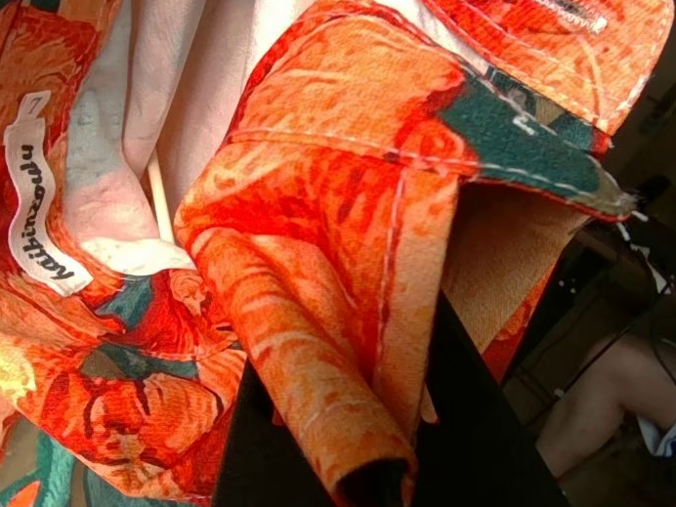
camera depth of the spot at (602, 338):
1.355 m.
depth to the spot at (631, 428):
1.375 m.
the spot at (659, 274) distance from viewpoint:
1.030 m.
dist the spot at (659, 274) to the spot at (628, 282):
0.047 m.
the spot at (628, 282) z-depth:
1.041 m.
